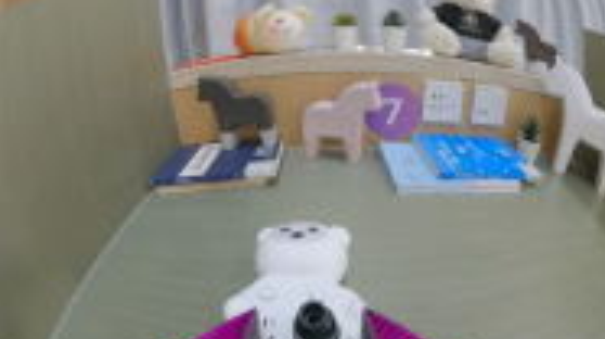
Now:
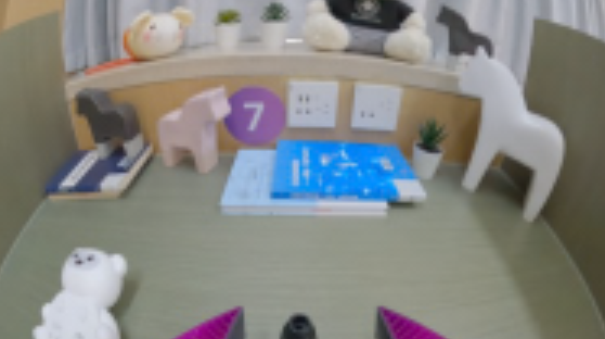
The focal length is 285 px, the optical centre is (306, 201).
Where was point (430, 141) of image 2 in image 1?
[531, 133]
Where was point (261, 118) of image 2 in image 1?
[399, 114]
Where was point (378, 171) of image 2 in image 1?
[503, 157]
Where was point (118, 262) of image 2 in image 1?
[343, 233]
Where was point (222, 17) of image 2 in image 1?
[340, 20]
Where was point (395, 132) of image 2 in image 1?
[502, 126]
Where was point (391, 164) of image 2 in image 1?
[508, 152]
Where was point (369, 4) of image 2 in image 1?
[471, 17]
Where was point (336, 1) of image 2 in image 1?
[442, 13]
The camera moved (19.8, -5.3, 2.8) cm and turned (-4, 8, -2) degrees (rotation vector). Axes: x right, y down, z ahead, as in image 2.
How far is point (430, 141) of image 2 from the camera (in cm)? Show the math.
Same point in image 1: (531, 133)
Lens distortion: too large to triangulate
Estimated depth: about 48.3 cm
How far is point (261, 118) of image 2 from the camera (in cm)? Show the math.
Same point in image 1: (399, 114)
Lens distortion: too large to triangulate
Estimated depth: about 50.2 cm
